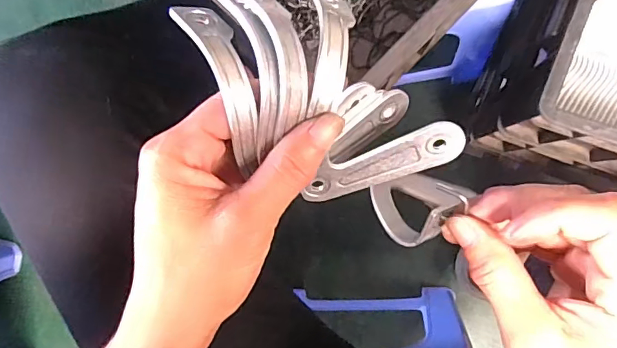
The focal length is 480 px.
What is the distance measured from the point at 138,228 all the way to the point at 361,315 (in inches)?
23.01

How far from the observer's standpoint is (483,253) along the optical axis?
0.20 meters

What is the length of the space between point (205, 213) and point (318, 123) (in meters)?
0.06

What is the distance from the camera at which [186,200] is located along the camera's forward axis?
0.18m

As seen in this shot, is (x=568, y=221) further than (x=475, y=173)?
No

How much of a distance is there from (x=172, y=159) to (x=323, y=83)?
0.07 m

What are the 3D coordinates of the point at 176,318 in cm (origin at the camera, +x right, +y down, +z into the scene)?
(-5.2, 5.6, 18.6)

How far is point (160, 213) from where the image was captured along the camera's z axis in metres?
0.18

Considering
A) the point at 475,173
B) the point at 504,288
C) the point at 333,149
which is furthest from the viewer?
the point at 475,173

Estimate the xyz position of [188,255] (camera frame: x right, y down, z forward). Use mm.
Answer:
(-45, 31, 181)

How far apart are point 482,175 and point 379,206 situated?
483mm

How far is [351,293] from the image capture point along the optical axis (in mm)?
731

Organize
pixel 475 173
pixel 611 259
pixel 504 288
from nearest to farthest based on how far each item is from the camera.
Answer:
1. pixel 611 259
2. pixel 504 288
3. pixel 475 173

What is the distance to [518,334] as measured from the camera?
0.19m

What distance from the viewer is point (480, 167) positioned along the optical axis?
2.340 ft

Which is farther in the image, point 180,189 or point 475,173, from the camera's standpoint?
point 475,173

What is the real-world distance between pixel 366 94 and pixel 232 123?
6.6 cm

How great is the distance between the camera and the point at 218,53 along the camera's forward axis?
18.1 cm

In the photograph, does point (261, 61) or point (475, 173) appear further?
point (475, 173)

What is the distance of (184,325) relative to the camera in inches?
7.44

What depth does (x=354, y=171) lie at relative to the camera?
216 mm

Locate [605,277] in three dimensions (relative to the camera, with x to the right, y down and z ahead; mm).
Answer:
(110, 39, 177)
